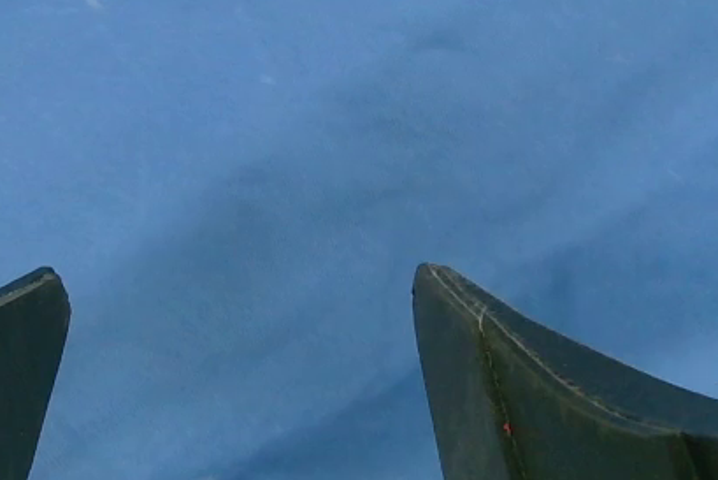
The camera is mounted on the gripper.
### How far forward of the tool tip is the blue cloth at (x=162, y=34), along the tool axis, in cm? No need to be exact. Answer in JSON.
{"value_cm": 11}

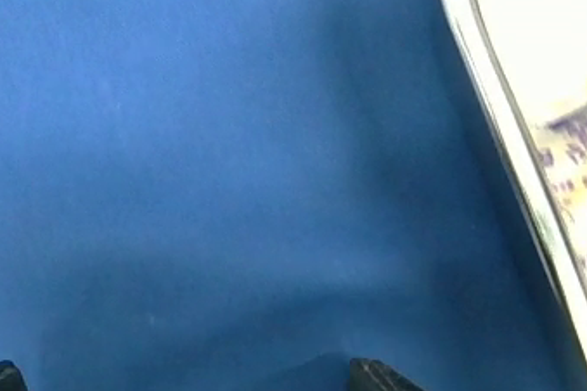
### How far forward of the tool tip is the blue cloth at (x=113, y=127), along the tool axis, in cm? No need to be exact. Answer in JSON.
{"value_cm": 5}

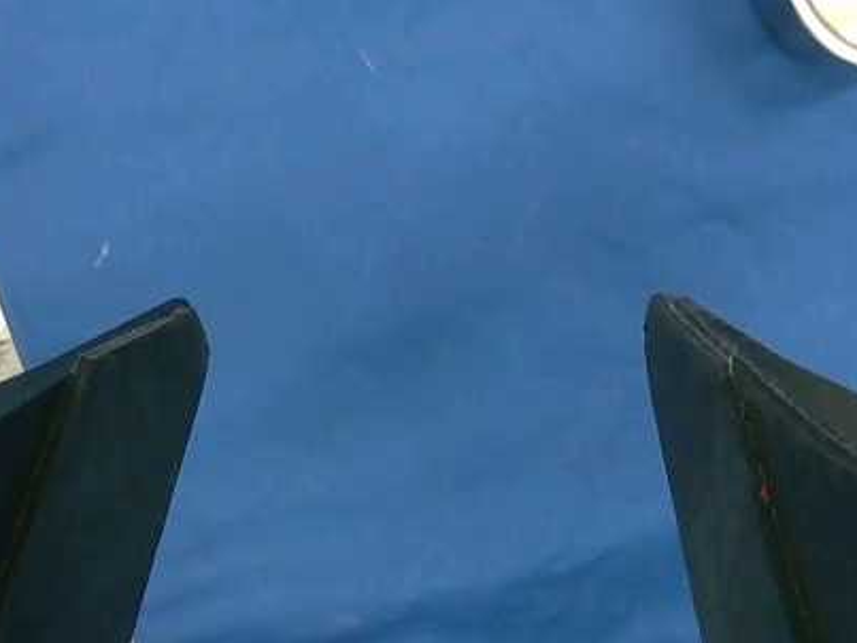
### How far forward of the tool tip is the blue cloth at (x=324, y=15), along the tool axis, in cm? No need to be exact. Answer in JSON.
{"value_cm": 13}

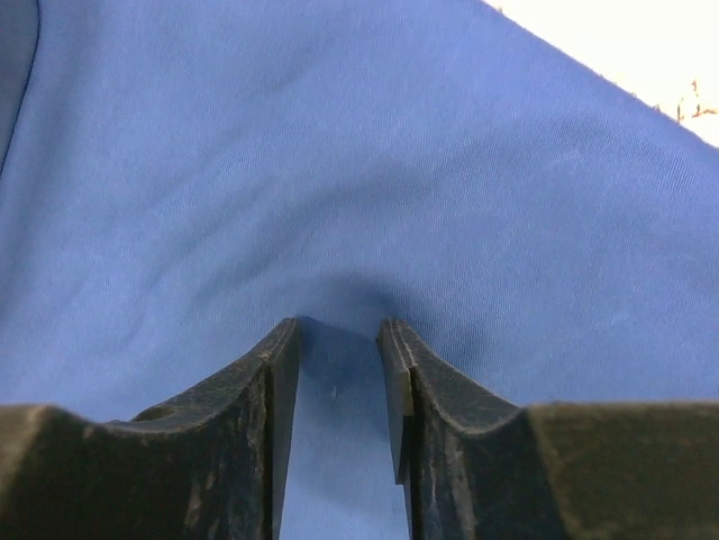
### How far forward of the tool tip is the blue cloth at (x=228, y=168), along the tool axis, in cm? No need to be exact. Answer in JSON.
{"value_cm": 3}

